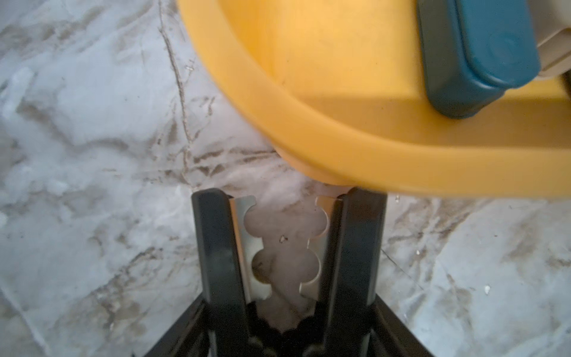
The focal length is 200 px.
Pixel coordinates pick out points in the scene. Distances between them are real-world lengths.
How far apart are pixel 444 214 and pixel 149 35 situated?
0.186 metres

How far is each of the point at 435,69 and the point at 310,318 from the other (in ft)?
0.420

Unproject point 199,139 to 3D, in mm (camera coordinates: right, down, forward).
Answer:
(-44, -23, 106)

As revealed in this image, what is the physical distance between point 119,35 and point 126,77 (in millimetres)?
26

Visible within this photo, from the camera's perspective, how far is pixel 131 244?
98mm

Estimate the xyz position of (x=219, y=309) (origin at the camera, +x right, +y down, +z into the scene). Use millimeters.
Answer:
(-23, 43, 74)

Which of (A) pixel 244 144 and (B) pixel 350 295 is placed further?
(A) pixel 244 144

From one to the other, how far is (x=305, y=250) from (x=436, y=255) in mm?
65

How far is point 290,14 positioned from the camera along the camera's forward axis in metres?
0.114

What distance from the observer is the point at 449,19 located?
89 mm

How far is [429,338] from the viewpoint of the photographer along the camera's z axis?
0.304 ft

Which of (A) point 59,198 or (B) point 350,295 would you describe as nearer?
(B) point 350,295

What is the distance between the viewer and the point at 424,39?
104 millimetres

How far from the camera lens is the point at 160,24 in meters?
0.117

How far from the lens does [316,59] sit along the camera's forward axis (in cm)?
11.0

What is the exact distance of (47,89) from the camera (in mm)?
110
